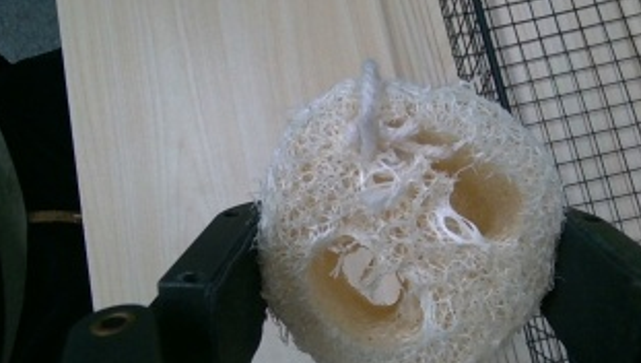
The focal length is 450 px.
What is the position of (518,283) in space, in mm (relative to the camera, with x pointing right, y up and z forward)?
(34, -18, 74)

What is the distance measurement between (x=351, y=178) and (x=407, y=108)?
1.6cm

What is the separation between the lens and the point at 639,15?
25.4cm

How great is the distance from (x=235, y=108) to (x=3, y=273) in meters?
0.248

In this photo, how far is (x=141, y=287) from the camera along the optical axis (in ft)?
0.901

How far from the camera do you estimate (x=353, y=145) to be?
0.075m

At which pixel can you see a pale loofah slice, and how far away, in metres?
(405, 250), 0.074 metres

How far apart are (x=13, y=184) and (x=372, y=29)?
0.329 m

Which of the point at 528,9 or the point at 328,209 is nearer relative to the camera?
the point at 328,209

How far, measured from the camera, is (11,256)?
1.248 feet

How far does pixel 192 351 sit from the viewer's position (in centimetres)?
6.9

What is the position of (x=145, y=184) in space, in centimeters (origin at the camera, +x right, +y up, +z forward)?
(-10.7, -0.2, 28.6)

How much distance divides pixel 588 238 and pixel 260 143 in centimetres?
22.4

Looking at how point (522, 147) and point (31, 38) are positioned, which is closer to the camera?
point (522, 147)

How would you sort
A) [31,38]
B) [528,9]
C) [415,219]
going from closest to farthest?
[415,219]
[528,9]
[31,38]

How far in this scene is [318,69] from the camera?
0.927 ft

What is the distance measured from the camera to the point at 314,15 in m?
0.290

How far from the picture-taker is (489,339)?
0.239 ft
